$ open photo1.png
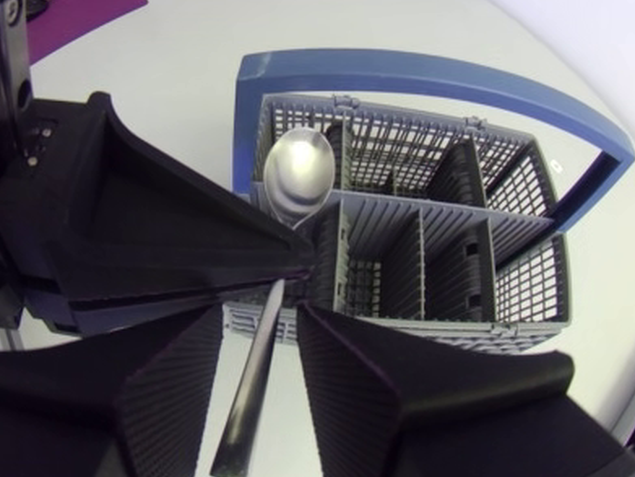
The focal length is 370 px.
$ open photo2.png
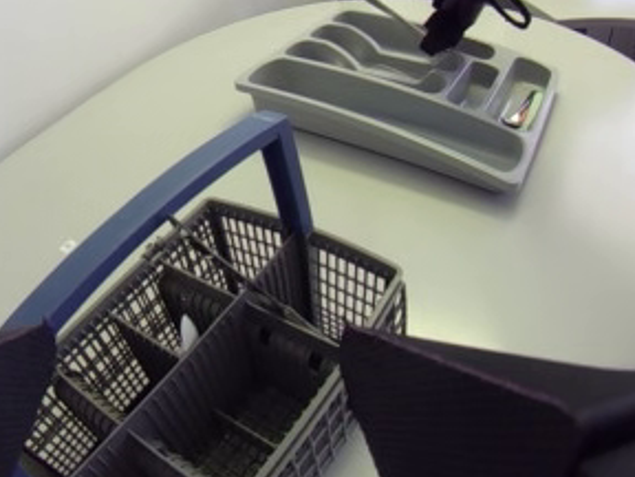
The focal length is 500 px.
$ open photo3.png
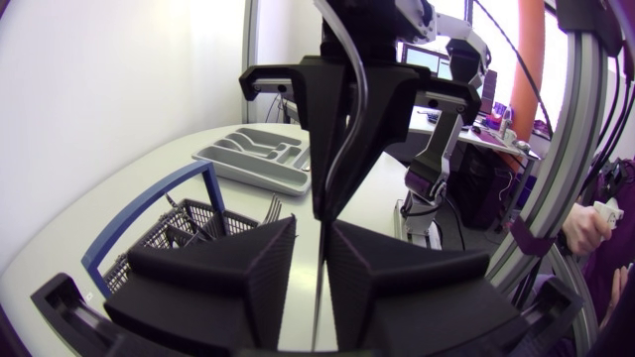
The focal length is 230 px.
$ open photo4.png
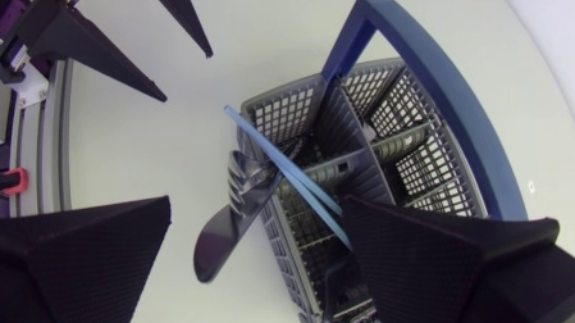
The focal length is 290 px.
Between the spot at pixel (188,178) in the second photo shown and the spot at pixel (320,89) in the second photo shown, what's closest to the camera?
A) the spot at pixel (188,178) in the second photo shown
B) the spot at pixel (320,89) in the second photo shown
A

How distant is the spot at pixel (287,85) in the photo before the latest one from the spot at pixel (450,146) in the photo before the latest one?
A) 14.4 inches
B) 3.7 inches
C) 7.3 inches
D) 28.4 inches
A

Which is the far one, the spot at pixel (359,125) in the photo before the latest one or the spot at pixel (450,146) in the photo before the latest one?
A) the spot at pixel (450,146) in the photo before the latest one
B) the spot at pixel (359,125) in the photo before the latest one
A

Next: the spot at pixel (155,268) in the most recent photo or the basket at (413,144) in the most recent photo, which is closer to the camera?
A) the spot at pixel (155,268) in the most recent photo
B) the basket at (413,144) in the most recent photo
B

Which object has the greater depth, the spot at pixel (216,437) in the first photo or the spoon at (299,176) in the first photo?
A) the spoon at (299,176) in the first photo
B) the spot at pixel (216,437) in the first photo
B

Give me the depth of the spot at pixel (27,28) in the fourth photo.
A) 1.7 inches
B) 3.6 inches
B

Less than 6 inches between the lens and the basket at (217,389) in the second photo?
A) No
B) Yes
A

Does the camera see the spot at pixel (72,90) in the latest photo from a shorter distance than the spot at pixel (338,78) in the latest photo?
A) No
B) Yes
A

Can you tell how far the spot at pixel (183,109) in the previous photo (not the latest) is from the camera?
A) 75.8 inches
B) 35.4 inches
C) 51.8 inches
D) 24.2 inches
B

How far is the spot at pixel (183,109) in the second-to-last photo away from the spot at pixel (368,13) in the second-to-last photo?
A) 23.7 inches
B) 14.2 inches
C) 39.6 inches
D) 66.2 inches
C

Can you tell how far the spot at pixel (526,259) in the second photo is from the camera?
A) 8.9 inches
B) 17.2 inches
B

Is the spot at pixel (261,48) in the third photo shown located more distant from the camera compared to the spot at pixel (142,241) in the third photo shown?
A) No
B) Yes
B

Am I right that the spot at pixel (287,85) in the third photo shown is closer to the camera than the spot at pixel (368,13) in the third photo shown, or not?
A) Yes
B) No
B

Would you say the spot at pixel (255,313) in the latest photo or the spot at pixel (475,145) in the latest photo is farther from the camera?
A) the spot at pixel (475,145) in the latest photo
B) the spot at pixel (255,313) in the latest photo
B

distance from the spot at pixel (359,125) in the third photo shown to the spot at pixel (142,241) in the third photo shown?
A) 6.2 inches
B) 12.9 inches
B

